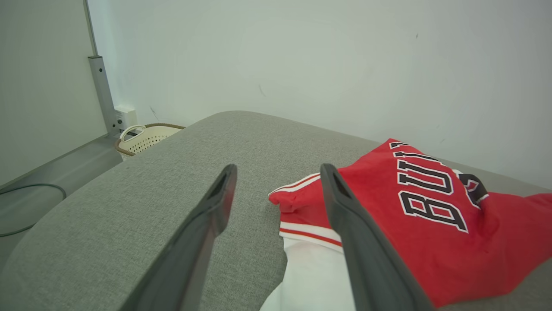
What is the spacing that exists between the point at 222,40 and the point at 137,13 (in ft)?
0.990

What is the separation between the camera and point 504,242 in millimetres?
179

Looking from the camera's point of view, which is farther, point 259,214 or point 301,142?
point 301,142

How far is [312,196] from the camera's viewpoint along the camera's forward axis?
0.201 metres

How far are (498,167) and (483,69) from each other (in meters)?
0.277

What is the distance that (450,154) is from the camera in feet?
1.872

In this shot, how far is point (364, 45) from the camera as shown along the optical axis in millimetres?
528

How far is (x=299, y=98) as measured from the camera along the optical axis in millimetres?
624

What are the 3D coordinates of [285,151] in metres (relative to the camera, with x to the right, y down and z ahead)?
(0.019, 0.004, 0.344)

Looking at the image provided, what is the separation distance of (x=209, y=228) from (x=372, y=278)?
0.054 metres

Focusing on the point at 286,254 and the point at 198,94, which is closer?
the point at 286,254

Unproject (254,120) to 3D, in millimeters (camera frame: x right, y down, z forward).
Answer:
(-40, -61, 459)

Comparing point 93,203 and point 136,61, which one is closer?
point 93,203

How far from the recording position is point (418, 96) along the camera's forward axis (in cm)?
53.8

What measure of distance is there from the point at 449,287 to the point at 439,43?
21.30 inches

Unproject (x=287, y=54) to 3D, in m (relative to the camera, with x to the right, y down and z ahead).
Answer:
(0.040, -0.262, 0.587)

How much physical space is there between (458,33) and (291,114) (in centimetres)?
44.3

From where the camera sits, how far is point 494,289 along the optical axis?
0.549ft

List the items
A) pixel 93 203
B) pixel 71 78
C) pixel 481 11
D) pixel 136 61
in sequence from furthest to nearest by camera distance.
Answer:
pixel 136 61 > pixel 71 78 > pixel 481 11 > pixel 93 203

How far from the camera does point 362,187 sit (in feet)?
0.708

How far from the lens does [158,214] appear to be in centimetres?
22.4

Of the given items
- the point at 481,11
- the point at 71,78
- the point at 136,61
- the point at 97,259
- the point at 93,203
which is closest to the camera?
the point at 97,259

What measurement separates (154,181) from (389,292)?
27.8cm
